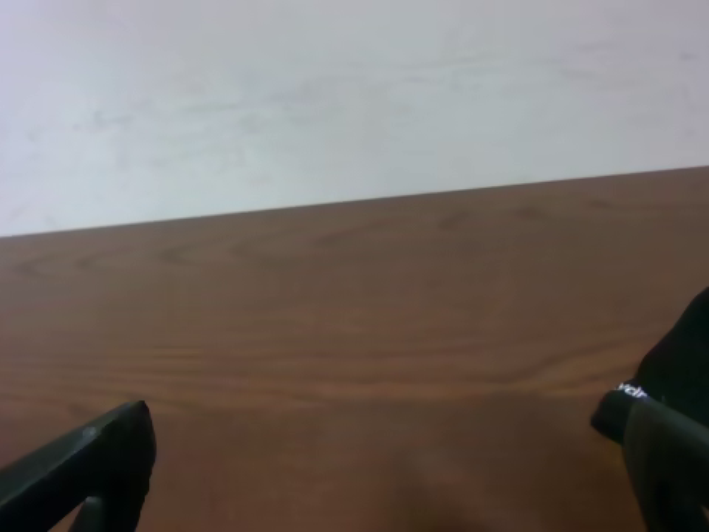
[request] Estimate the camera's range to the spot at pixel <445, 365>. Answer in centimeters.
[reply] It's about 34.1 cm away.
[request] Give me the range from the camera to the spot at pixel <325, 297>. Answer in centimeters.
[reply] The camera is 44.3 cm from the spot at pixel <325, 297>.
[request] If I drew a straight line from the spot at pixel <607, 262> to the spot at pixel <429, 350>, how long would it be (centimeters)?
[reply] It comes to 18.9 cm.
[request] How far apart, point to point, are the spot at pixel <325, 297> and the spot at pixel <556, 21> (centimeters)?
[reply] That's roughly 36.5 cm.
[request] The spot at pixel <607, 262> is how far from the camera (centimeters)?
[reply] About 41.0 cm.
